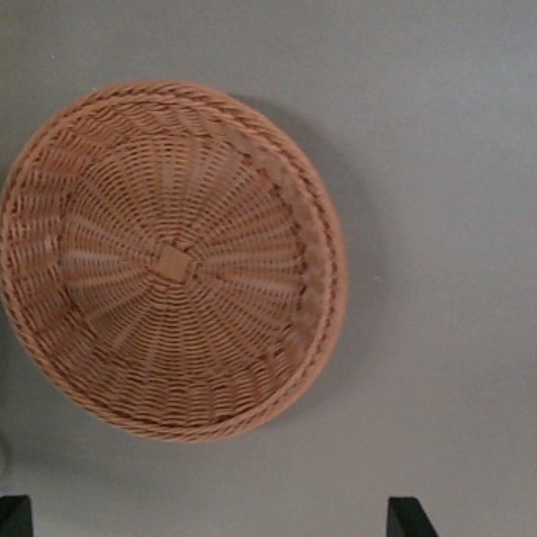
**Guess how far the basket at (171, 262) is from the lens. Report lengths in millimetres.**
About 519mm

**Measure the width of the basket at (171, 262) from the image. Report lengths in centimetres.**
About 29.1cm

